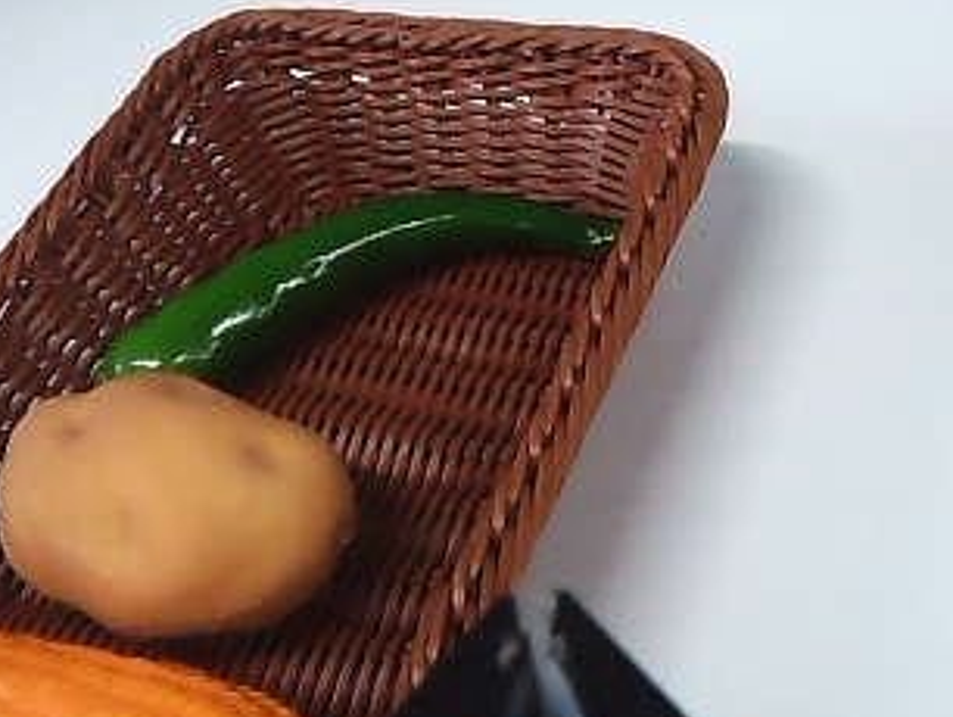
Suppose a half-photo thumbnail must exclude the tan potato near <169, 506>. Which half, left or right, should it show?
Answer: right
Which way, left or right, is the correct direction to pan the camera to centre the tan potato near <169, 506>?
Answer: left
